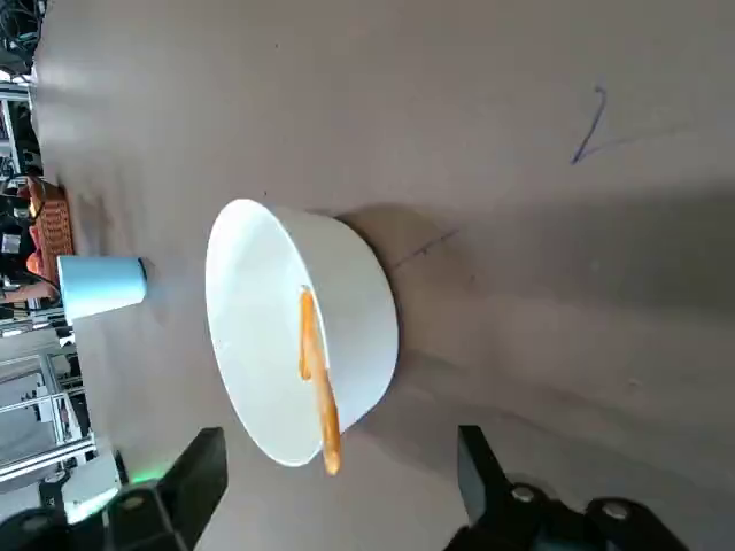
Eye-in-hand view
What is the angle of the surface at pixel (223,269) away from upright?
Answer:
~31 deg
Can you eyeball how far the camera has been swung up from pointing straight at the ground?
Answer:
~52 deg
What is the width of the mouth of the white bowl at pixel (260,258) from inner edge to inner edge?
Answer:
~0.112 meters
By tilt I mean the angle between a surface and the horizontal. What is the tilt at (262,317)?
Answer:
~59 deg
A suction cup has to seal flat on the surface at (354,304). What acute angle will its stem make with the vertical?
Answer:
~76 deg
